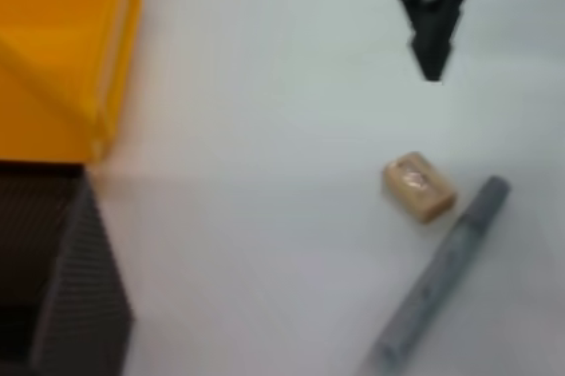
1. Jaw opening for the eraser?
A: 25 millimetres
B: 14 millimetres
A
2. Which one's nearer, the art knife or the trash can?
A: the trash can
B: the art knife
B
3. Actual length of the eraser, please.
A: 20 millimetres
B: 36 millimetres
B
